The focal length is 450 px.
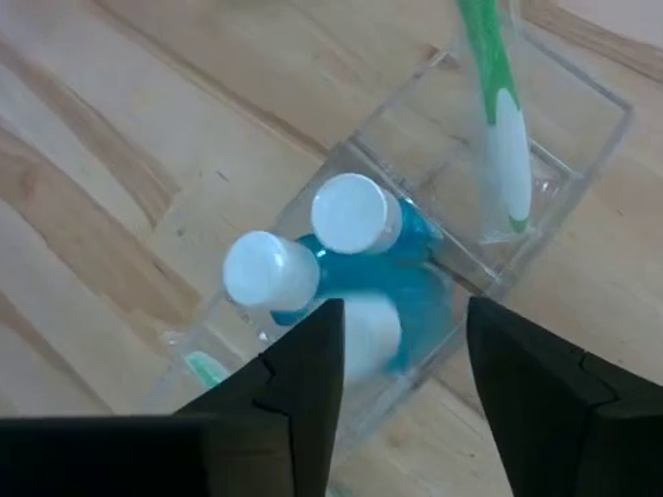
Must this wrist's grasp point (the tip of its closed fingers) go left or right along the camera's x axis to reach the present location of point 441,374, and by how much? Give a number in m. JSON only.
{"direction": "right", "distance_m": 0.030}

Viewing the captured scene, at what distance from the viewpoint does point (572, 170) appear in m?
0.189

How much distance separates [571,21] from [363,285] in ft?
0.519

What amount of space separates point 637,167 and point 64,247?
0.314 meters

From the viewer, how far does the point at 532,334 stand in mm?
80

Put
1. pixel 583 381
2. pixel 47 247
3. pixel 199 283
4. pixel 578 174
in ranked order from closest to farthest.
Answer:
pixel 583 381 → pixel 578 174 → pixel 199 283 → pixel 47 247

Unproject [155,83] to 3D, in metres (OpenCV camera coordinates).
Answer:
(-0.103, -0.097, 0.272)

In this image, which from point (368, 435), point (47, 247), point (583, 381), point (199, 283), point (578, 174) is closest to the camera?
point (583, 381)

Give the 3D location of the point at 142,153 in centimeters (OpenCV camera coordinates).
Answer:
(-10.9, -5.5, 27.2)

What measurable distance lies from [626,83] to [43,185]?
330 mm

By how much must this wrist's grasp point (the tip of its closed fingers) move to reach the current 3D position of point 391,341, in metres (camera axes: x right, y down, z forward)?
(-0.002, 0.011, 0.028)

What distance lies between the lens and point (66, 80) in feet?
0.975

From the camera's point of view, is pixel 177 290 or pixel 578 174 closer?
pixel 578 174

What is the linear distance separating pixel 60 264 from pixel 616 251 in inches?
12.02

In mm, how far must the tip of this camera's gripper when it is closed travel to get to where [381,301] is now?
35

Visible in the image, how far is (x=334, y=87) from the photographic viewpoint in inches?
9.13

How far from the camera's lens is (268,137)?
9.58 inches

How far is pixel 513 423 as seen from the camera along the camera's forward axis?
79mm

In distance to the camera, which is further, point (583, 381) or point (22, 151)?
point (22, 151)

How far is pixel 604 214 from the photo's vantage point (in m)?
0.183

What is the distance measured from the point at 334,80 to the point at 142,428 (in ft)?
0.727

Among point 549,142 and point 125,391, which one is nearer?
point 549,142

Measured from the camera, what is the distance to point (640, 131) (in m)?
0.180

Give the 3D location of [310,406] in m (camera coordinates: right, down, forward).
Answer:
(-0.003, 0.024, 0.068)

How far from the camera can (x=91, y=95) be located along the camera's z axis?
0.289 meters

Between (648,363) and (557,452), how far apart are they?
14.7 cm

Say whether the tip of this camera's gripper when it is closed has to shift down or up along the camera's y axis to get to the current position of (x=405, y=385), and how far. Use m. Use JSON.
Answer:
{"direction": "down", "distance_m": 0.047}
